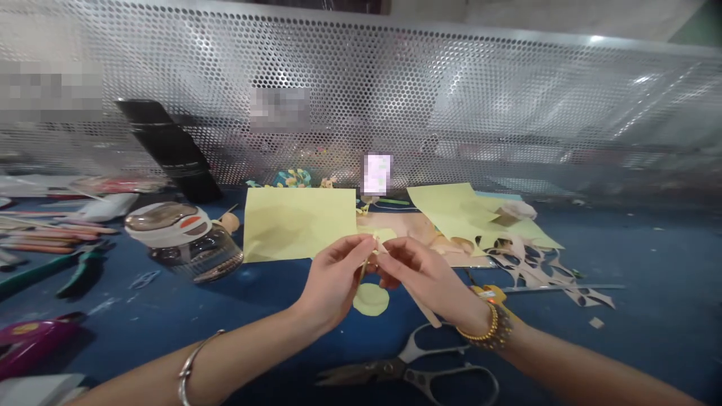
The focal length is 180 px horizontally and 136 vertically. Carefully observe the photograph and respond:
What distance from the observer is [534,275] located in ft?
1.122

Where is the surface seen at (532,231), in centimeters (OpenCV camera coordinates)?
(43.2, 9.5, 44.1)

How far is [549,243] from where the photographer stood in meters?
0.411

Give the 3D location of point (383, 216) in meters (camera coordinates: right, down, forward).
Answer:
(0.062, 0.050, 0.488)

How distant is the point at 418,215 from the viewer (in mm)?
515

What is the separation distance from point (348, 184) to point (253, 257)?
0.333 m

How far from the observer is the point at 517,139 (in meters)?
0.476

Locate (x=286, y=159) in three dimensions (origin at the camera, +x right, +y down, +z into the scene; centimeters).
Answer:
(-22.9, -17.9, 54.7)

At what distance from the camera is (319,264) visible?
200 millimetres

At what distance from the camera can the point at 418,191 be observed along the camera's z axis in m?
0.543

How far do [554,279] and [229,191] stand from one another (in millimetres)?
868

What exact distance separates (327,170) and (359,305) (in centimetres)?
44.2

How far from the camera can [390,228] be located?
44.1cm

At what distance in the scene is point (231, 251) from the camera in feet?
1.052

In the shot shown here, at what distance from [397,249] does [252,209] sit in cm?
30.8

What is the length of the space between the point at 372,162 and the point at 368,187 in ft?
0.310

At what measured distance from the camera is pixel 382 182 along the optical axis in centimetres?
50.7
